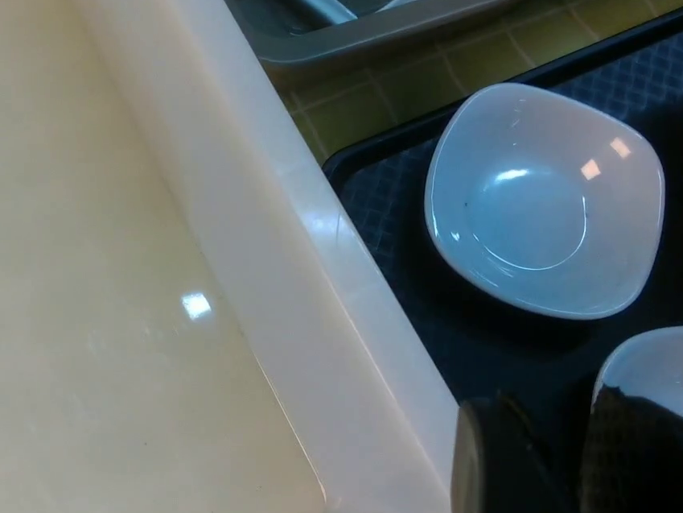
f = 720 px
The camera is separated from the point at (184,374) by 365 mm.
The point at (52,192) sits 381 mm from the camera.
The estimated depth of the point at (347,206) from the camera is 410 mm.
